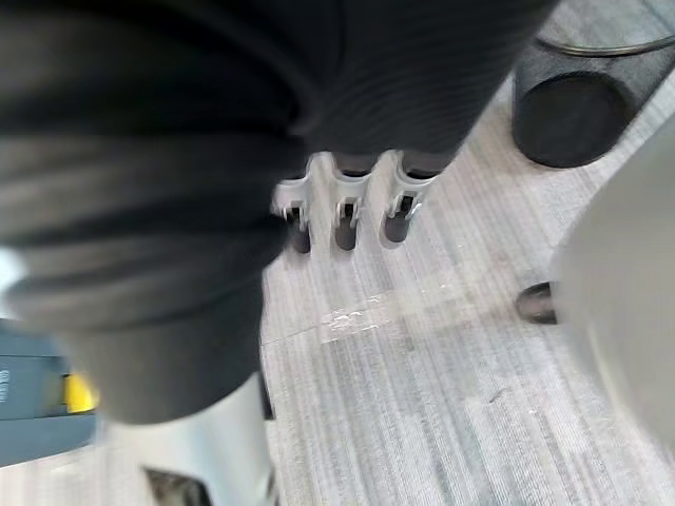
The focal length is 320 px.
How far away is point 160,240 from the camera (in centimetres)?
4.7

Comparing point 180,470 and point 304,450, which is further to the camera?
point 304,450

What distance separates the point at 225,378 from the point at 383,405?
54.9 centimetres

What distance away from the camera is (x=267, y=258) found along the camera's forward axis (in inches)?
2.36

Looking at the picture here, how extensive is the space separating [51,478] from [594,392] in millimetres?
1280

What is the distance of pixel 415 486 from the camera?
49.9 centimetres

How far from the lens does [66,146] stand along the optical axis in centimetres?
4.1

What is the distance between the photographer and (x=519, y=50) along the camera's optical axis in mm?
60

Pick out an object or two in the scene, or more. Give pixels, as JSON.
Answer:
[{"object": "black mesh bin", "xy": [575, 105]}]

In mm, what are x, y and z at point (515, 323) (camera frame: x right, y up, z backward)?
(295, -91, -502)

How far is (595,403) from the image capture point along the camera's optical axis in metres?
0.44

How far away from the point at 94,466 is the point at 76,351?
3.445 ft

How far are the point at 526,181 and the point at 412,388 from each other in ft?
1.32

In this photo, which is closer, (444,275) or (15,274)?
(15,274)

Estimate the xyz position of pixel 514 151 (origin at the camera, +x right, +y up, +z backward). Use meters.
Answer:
(0.332, 0.204, -0.567)

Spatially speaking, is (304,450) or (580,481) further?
(304,450)

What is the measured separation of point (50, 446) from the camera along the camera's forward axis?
25.44 inches

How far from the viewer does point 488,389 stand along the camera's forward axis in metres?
0.49
